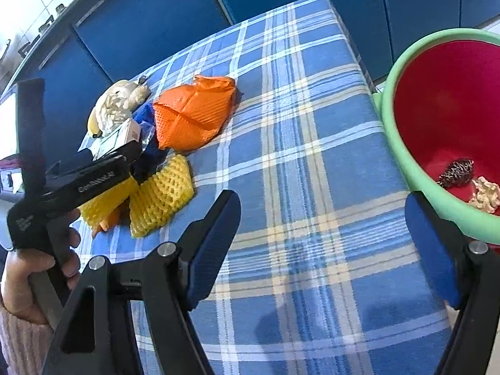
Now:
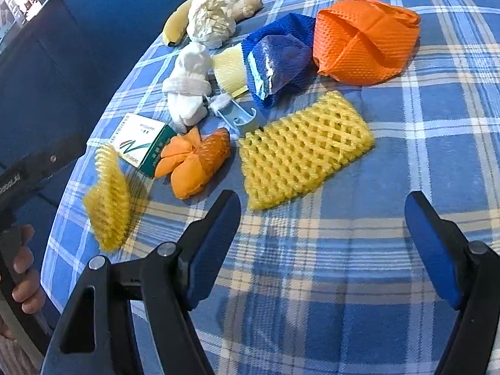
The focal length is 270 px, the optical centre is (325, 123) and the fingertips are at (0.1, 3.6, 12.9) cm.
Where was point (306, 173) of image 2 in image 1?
[155, 216]
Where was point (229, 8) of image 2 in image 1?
[125, 100]
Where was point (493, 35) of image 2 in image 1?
[304, 70]
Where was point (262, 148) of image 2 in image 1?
[135, 201]
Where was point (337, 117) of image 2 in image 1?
[174, 176]
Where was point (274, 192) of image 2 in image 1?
[141, 228]
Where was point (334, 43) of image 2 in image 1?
[164, 125]
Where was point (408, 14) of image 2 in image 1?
[224, 80]
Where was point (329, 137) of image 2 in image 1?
[168, 191]
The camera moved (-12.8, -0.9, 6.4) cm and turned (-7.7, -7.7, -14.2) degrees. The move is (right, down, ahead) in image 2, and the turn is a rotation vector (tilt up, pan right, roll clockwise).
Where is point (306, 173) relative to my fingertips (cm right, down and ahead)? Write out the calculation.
Match in image 1: (155, 216)
Lens distortion: too large to triangulate
Estimated depth ≈ 16.2 cm
Right of the camera = (x - centre x) · depth / focal length = (306 - 325) · 16.2 / 270 = -1.1 cm
Down from the camera = (y - centre y) · depth / focal length = (173 - 123) · 16.2 / 270 = 3.0 cm
Offset = (right, down, depth) - fingertips = (-1.1, 3.0, 16.2) - (0.1, 3.6, 12.9) = (-1.2, -0.6, 3.3) cm
Is that point where the fingertips would close? no
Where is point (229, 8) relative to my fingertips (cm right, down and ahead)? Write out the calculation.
Match in image 1: (125, 100)
Lens distortion: too large to triangulate
Estimated depth ≈ 29.1 cm
Right of the camera ≈ -11.6 cm
Down from the camera ≈ -14.0 cm
Offset = (right, down, depth) - fingertips = (-11.6, -14.0, 29.1) - (0.1, 3.6, 12.9) = (-11.7, -17.6, 16.2) cm
Is that point where the fingertips would close? no
